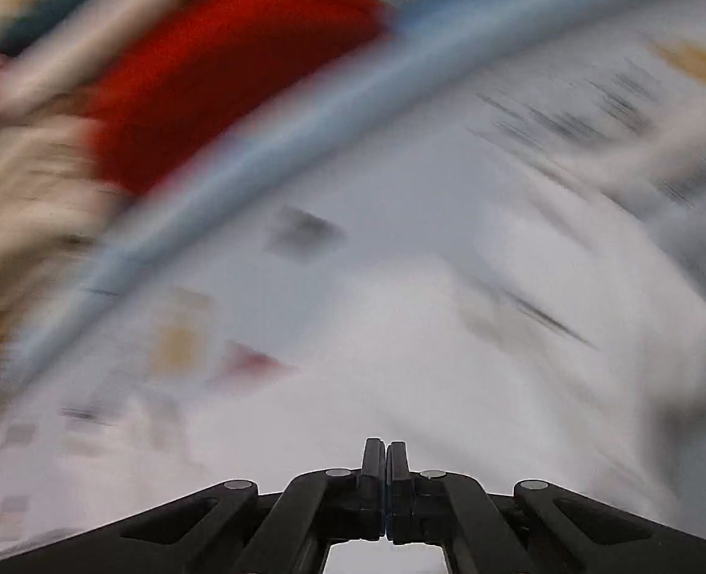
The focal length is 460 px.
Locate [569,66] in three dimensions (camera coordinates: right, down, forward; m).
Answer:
(0.226, -0.248, 0.422)

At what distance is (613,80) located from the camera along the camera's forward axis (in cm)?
37.1

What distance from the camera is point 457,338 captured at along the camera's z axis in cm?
29.2

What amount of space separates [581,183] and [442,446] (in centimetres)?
22.1

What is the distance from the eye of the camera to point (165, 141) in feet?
2.49

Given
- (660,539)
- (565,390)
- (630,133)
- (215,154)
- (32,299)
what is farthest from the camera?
(32,299)

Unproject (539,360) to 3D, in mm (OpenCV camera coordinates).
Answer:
(108, 41, 250)

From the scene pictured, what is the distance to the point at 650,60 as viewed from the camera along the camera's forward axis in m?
0.36

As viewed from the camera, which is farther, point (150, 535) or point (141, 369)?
point (141, 369)

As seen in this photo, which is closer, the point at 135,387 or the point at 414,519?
the point at 414,519

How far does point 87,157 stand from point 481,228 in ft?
2.65

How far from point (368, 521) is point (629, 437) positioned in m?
0.17

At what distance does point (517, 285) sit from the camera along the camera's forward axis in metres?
0.29

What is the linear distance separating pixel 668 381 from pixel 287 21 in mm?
704

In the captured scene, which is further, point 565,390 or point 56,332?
point 56,332

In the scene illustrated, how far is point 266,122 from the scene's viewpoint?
707 millimetres

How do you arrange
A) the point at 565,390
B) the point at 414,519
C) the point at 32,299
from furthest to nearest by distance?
the point at 32,299
the point at 565,390
the point at 414,519

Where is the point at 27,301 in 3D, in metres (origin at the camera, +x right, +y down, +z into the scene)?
(-0.786, 0.007, 0.911)

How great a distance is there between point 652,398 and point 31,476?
772 mm

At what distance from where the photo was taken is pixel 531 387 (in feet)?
0.80

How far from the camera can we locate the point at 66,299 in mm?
808

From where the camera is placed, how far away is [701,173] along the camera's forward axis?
25.8 cm

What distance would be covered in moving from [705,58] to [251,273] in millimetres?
535
